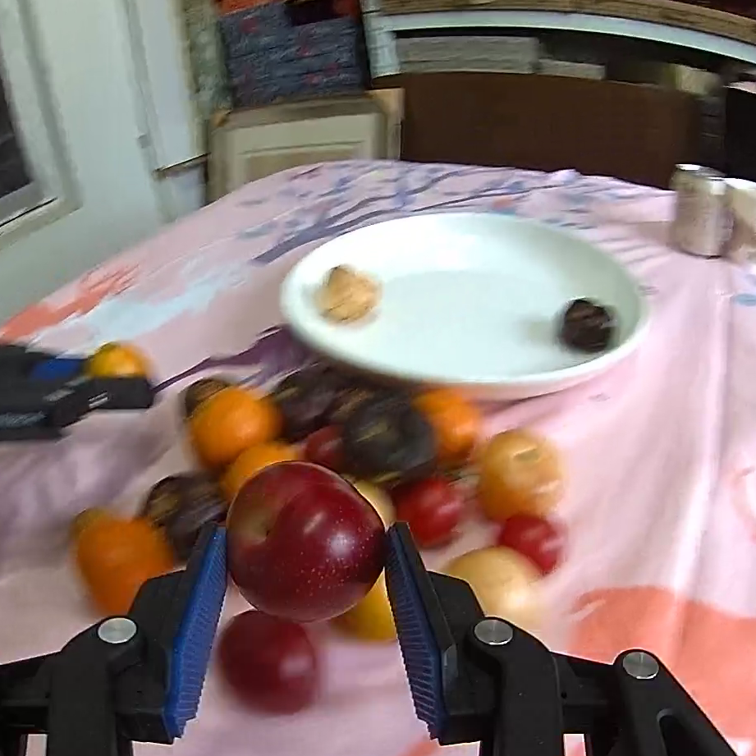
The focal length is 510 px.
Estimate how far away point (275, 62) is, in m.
1.40
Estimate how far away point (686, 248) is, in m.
0.40
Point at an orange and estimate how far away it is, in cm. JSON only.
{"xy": [233, 421], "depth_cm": 24.0}
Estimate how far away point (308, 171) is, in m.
0.79
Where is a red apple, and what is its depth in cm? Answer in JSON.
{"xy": [306, 543], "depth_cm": 10.6}
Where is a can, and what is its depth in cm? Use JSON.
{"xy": [703, 217], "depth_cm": 37.1}
